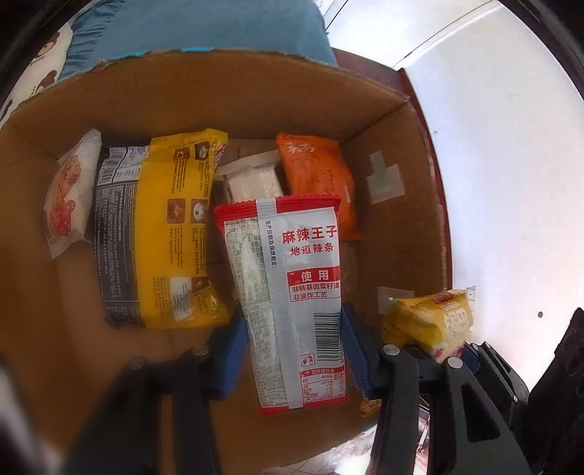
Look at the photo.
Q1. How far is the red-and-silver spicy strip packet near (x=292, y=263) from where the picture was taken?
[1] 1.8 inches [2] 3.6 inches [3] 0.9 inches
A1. 2

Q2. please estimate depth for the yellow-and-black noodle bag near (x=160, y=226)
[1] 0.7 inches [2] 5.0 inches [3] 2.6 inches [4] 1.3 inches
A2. 2

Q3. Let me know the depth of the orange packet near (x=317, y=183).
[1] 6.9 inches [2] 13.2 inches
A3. 1

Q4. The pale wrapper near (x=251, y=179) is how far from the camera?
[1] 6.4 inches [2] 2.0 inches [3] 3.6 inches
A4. 1

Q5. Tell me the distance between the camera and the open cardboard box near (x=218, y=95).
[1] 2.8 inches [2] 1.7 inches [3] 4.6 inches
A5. 3

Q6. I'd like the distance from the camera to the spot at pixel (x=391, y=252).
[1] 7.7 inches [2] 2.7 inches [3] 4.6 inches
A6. 1

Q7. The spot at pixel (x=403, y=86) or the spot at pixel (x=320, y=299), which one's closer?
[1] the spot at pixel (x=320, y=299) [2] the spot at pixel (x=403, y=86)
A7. 1

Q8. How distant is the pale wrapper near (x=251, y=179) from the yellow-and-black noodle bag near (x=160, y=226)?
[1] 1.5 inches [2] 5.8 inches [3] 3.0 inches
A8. 3

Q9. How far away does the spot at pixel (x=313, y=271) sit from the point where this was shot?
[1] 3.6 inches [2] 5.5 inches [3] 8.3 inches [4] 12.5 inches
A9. 1

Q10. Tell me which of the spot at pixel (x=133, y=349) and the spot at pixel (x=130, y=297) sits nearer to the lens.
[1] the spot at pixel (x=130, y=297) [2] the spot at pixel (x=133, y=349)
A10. 1

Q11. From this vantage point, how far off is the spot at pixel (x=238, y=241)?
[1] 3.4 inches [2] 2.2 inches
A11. 1

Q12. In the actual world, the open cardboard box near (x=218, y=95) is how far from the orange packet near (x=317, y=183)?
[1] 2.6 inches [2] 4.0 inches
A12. 2

